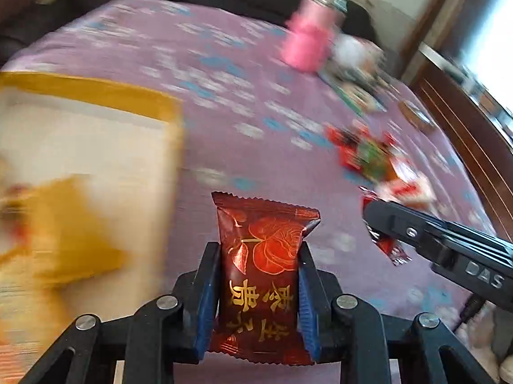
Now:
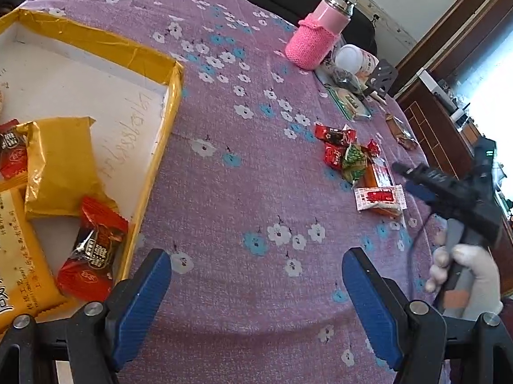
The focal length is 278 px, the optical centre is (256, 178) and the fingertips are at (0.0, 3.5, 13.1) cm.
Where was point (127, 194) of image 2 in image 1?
[138, 243]
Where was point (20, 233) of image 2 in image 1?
[42, 295]
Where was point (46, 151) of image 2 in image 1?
[51, 216]
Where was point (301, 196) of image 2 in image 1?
[321, 207]
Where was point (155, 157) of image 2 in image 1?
[163, 199]
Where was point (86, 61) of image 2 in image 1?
[81, 111]
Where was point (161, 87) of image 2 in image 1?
[159, 124]
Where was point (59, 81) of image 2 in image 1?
[57, 137]
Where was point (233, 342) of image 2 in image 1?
[265, 371]
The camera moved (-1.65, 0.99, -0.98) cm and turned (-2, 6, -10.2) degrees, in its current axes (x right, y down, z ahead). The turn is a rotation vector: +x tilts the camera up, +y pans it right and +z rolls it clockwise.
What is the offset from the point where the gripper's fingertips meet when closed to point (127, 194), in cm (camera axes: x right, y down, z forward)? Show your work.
In image 1: (138, 243)
Lens distortion: large, but it has little effect on this depth
Without the rotation = (138, 243) rotated by (2, -6, 10.2) degrees = (93, 211)
Shift in x = 93 − 127 = -34 px
Pixels from centre = 93 − 256 = -163 px
Depth = (focal length × move right − pixels from centre × move ahead) / shift = (278 × (-1.65) − (-163) × (-0.98)) / (-34) = (-458.7 − 159.74) / (-34) = -618.44 / (-34) = 18.2 cm
Right of the camera ≈ -9.1 cm
Down from the camera ≈ 1.2 cm
Offset = (right, down, depth) − fingertips = (-9.1, 1.2, 18.2) − (0.0, 3.5, 13.1) = (-9.1, -2.3, 5.1) cm
If I closed now, would that point be between the fingertips? no
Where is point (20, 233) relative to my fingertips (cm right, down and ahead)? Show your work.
In image 1: (42, 295)
Lens distortion: too large to triangulate
Estimated depth ≈ 11.2 cm
Right of the camera ≈ -13.3 cm
Down from the camera ≈ 3.1 cm
Offset = (right, down, depth) − fingertips = (-13.3, 3.1, 11.2) − (0.0, 3.5, 13.1) = (-13.3, -0.4, -1.9) cm
If I closed now, would that point be between the fingertips? no
